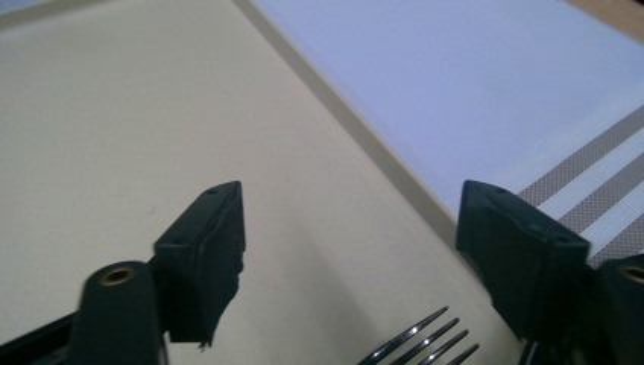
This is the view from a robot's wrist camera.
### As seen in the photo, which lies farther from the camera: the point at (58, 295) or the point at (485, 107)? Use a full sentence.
Between the point at (58, 295) and the point at (485, 107), the greater distance from the camera belongs to the point at (485, 107).

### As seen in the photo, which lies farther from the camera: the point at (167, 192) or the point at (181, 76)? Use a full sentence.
Between the point at (167, 192) and the point at (181, 76), the greater distance from the camera belongs to the point at (181, 76).

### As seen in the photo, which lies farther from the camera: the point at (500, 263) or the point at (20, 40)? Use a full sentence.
Between the point at (500, 263) and the point at (20, 40), the greater distance from the camera belongs to the point at (20, 40).

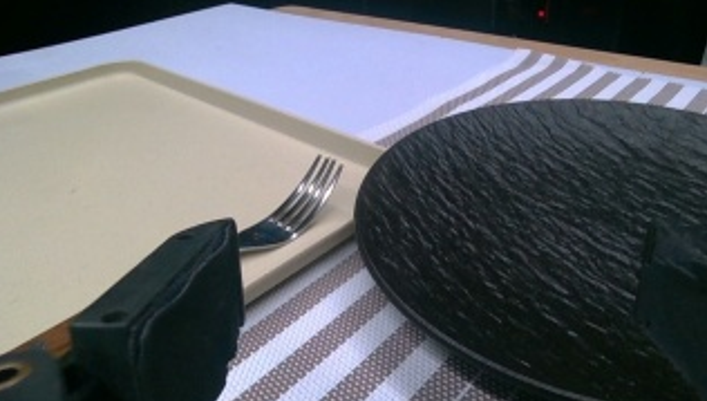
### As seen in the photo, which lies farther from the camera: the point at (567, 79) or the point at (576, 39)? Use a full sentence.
Between the point at (567, 79) and the point at (576, 39), the greater distance from the camera belongs to the point at (576, 39).

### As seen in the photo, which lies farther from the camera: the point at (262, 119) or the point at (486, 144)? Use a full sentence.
Between the point at (262, 119) and the point at (486, 144), the greater distance from the camera belongs to the point at (262, 119).

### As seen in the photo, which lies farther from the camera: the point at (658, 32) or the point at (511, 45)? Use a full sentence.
Between the point at (658, 32) and the point at (511, 45), the greater distance from the camera belongs to the point at (658, 32).

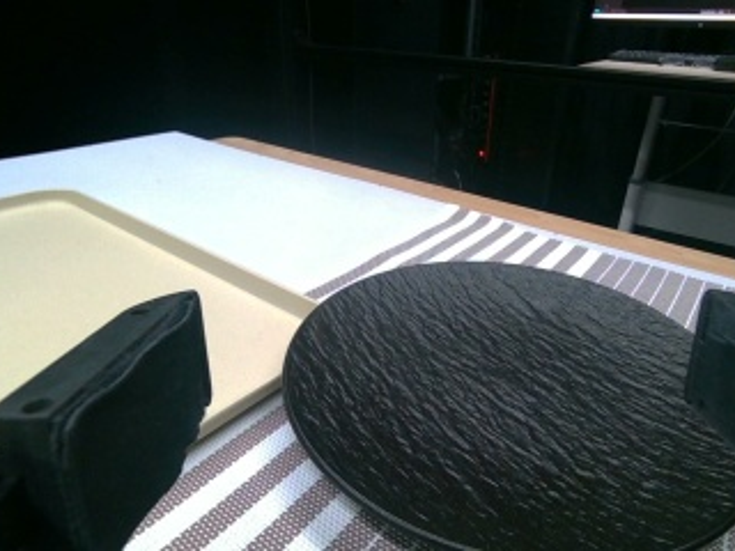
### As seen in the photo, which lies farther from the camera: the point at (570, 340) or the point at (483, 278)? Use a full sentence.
Between the point at (570, 340) and the point at (483, 278), the greater distance from the camera belongs to the point at (483, 278).

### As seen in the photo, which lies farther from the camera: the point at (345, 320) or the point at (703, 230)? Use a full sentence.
Between the point at (345, 320) and the point at (703, 230), the greater distance from the camera belongs to the point at (703, 230).

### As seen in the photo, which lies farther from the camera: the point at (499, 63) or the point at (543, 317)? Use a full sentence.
Between the point at (499, 63) and the point at (543, 317), the greater distance from the camera belongs to the point at (499, 63).

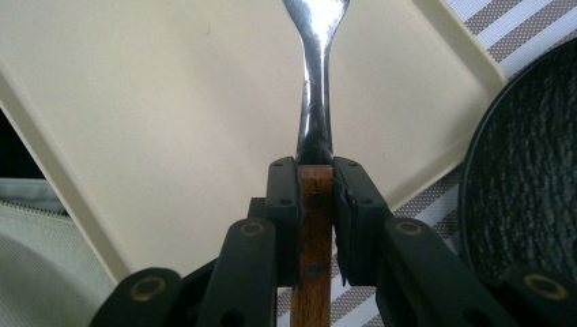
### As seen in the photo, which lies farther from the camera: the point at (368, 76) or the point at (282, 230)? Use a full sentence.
Between the point at (368, 76) and the point at (282, 230), the greater distance from the camera belongs to the point at (368, 76).

